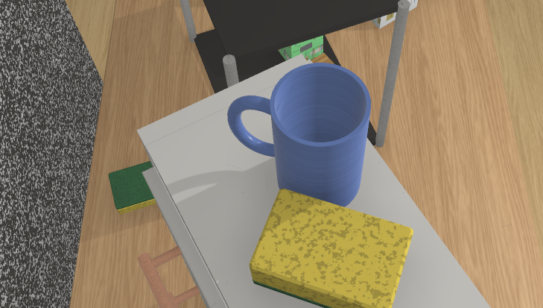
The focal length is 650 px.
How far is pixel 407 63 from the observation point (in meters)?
1.11

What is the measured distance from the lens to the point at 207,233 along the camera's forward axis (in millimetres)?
498

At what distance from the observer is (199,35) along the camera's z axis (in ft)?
3.77

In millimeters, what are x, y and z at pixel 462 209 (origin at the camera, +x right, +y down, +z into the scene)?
(283, 83, 969)

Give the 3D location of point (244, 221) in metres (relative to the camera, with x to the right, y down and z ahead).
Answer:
(-0.021, 0.052, 0.501)

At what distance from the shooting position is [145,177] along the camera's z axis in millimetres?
548

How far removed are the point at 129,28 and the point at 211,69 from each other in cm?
18.6

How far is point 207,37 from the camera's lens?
1.15m

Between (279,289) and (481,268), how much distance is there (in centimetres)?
54.4

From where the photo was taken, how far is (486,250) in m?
0.94

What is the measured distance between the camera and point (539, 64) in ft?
6.59

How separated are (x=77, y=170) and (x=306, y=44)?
23.96 inches

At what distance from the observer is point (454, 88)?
1.08m

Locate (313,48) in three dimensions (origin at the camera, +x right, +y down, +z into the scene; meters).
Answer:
(0.070, -0.176, 1.087)

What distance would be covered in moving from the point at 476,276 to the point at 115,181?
54.6 cm

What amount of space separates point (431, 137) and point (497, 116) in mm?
114

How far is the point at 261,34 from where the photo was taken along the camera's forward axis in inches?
29.43
